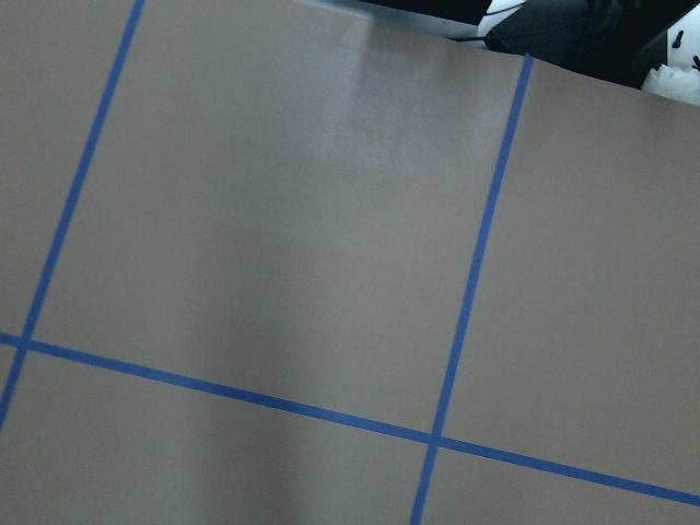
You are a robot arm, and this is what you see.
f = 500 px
Query: Please report the distance between the lens and point 222,223. I need it in mm.
Result: roughly 494 millimetres
Query: Measure the straight-line distance from point 306,150 to point 298,150. I need it in mm.
Result: roughly 9 millimetres
Query: Point 441,128 to point 653,292, how far (mm)?
Result: roughly 272 millimetres
Query: Point 16,100 is how far from the camera (mm)?
Result: roughly 494 millimetres
Query: What's the distance from my viewpoint to point 653,292 (mm)?
Result: roughly 510 millimetres
Query: Estimate the true distance between point 16,100 and point 203,90. I need it in mm.
Result: roughly 183 millimetres
